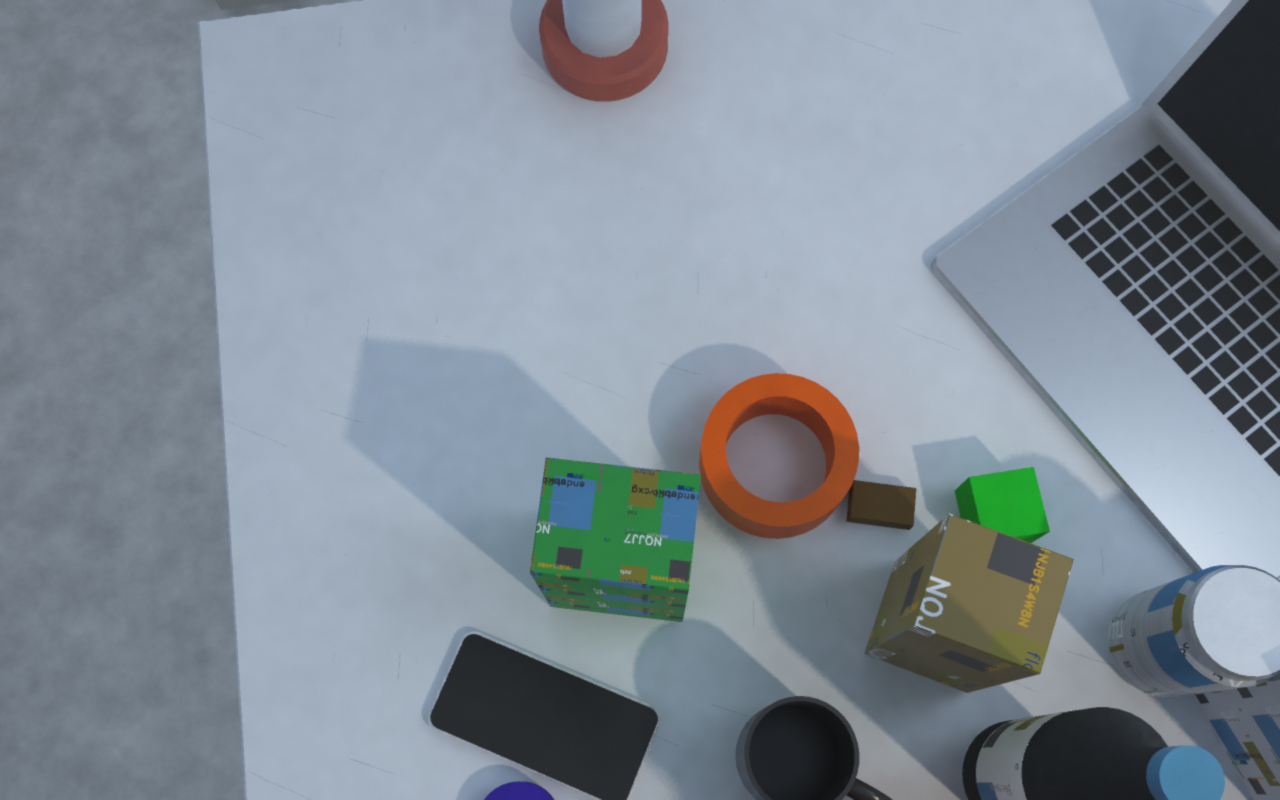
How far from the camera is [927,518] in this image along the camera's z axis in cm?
94.7

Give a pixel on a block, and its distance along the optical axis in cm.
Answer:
(1005,503), 90.2 cm

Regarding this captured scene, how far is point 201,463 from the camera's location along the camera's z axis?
191.1cm

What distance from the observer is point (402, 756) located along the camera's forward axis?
905mm

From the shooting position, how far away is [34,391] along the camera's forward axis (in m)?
1.943

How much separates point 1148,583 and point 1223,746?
11.8 centimetres

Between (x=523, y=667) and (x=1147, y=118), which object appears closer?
(x=523, y=667)

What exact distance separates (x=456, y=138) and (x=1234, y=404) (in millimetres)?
619

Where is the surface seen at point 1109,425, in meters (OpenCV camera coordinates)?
(0.341, 0.019, 0.952)

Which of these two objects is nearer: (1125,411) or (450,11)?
(1125,411)

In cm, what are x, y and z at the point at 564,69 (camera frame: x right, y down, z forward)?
(-5.8, -25.5, 101.2)

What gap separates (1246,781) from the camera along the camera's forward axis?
2.914 ft

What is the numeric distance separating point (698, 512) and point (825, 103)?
13.57 inches

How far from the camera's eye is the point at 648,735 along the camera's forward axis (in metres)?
0.899

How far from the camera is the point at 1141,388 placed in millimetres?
960

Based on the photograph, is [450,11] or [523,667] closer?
[523,667]

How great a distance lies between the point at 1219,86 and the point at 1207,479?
0.288 meters

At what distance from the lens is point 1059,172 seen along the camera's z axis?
1008 mm
